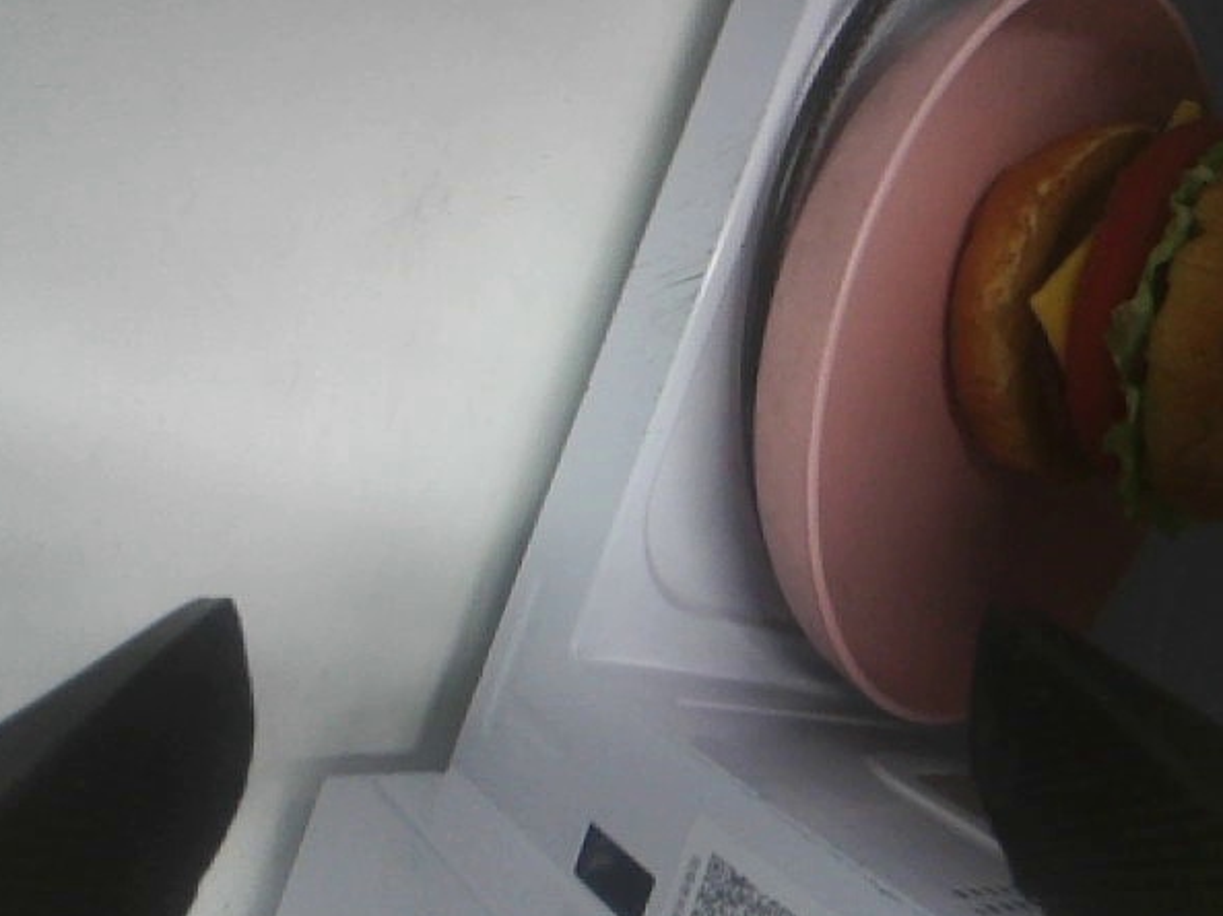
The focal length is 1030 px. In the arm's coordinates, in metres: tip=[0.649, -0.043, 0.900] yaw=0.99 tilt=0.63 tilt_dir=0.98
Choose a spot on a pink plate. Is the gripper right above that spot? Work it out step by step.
Pink plate: pixel (894, 537)
Spot straight below the gripper: (209, 353)
Offset right in the image ≈ 0.164 m
Offset up in the image ≈ -0.068 m
Image right, in the arm's axes = (cos(yaw), sin(yaw)) = (cos(0.99), sin(0.99)) = (0.549, 0.836)
Image up, in the arm's axes = (-sin(yaw), cos(yaw)) = (-0.836, 0.549)
Move = offset right * image right + offset up * image up = 0.164 * (0.549, 0.836) + (-0.068) * (-0.836, 0.549) = (0.147, 0.100) m
Goal = tip + move = (0.649, -0.043) + (0.147, 0.100) = (0.796, 0.057) m
Length of the move = sqrt(0.147^2 + 0.100^2) = 0.178 m
Lined up (within 0.02 m)? 0.178 >= 0.02, so no
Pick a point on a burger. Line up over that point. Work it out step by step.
Burger: pixel (1110, 312)
Spot straight below the gripper: (209, 353)
Offset right in the image ≈ 0.183 m
Offset up in the image ≈ 0.005 m
Image right, in the arm's axes = (cos(yaw), sin(yaw)) = (cos(0.99), sin(0.99)) = (0.549, 0.836)
Image up, in the arm's axes = (-sin(yaw), cos(yaw)) = (-0.836, 0.549)
Move = offset right * image right + offset up * image up = 0.183 * (0.549, 0.836) + 0.005 * (-0.836, 0.549) = (0.096, 0.156) m
Goal = tip + move = (0.649, -0.043) + (0.096, 0.156) = (0.745, 0.113) m
Length of the move = sqrt(0.096^2 + 0.156^2) = 0.183 m
Lined up already (within 0.02 m)? 0.183 >= 0.02, so no
